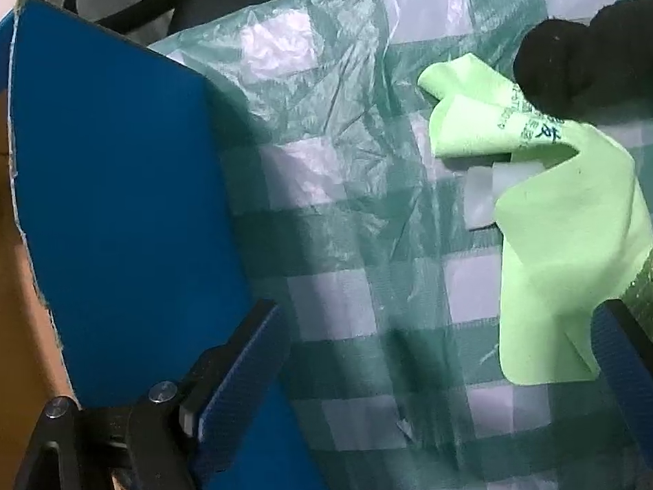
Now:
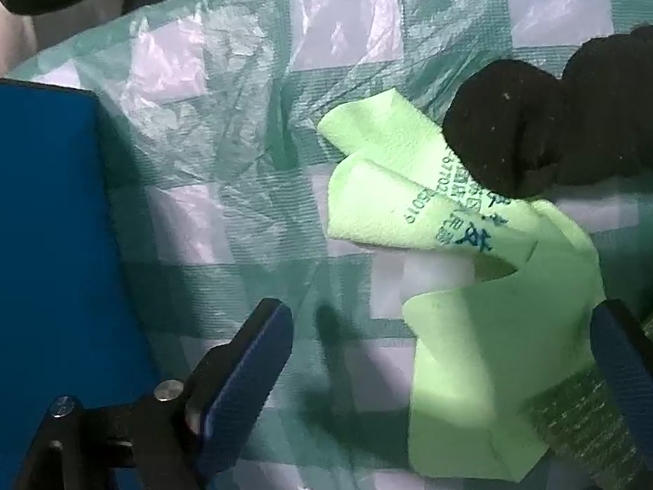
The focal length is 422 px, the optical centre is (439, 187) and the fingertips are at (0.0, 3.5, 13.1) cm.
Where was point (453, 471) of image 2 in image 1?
[538, 378]
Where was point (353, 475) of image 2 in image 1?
[447, 398]
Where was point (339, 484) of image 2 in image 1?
[433, 411]
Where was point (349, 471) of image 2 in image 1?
[443, 395]
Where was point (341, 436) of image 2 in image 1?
[438, 353]
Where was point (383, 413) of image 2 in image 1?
[475, 323]
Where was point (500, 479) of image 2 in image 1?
[580, 380]
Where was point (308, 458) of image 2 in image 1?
[405, 384]
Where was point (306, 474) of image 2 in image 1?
[403, 403]
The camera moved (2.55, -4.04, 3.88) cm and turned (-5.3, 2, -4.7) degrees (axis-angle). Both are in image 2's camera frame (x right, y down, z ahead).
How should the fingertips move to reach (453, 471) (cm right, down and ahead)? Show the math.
In image 1: (538, 378)
Lens distortion: too large to triangulate
Depth by eye ≈ 13.7 cm
Right of the camera ≈ 0.5 cm
Down from the camera ≈ 11.1 cm
Offset = (right, down, depth) − fingertips = (0.5, 11.1, 13.7) − (0.0, 3.5, 13.1) = (0.5, 7.6, 0.6) cm
Would closing now pinch that exact spot? no
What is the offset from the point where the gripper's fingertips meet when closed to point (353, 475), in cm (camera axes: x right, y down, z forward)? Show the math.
In image 1: (447, 398)
Lens distortion: too large to triangulate
Depth by eye ≈ 13.8 cm
Right of the camera ≈ -3.4 cm
Down from the camera ≈ 11.5 cm
Offset = (right, down, depth) − fingertips = (-3.4, 11.5, 13.8) − (0.0, 3.5, 13.1) = (-3.4, 8.0, 0.7) cm
Would closing now pinch that exact spot? no
